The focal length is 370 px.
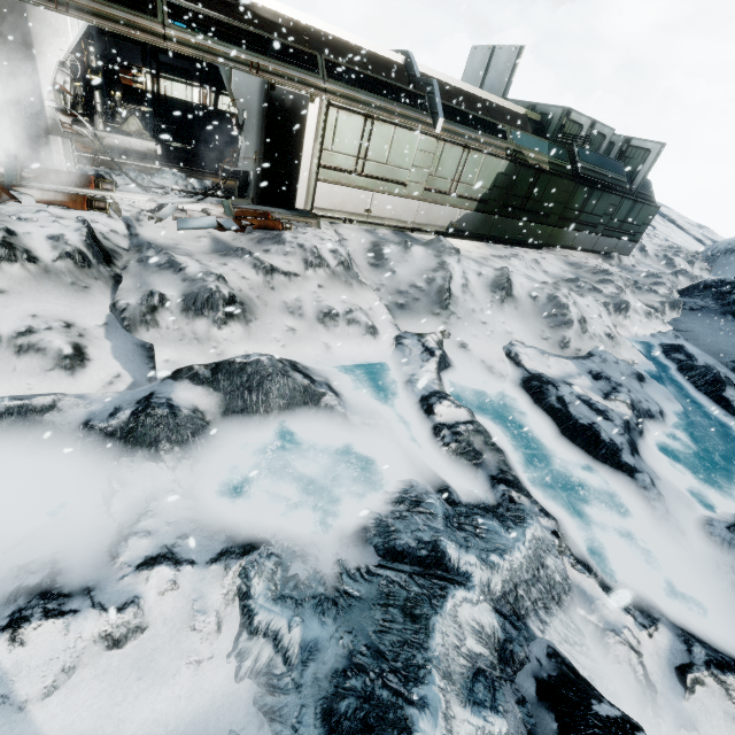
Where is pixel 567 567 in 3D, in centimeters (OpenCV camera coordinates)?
(235, 235, 432)

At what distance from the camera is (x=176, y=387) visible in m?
4.99

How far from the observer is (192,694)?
272cm

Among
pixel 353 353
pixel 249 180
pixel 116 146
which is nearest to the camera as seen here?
pixel 353 353

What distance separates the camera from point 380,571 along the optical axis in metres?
3.70

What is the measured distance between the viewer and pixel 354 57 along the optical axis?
35.8 feet

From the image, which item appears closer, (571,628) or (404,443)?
(571,628)

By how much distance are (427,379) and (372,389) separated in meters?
1.05

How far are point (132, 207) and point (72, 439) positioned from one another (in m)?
5.98

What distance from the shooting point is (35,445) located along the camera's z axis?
409 centimetres

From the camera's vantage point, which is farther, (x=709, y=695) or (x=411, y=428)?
(x=411, y=428)

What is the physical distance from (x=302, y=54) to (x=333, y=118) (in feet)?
18.7

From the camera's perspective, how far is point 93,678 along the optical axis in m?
2.63

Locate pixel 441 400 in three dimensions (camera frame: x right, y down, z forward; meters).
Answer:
(1.23, 0.54, 6.12)

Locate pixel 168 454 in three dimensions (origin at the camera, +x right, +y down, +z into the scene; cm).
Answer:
(-231, 101, 427)

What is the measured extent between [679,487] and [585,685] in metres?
4.81

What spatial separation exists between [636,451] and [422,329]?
469 centimetres

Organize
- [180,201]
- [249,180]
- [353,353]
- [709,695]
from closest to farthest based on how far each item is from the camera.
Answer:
[709,695] < [353,353] < [180,201] < [249,180]

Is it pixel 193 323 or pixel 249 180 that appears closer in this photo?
pixel 193 323

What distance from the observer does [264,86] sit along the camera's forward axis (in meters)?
8.42

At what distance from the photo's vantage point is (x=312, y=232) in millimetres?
9703

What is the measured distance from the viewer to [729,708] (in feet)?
11.4

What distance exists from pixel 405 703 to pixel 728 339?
57.7 feet
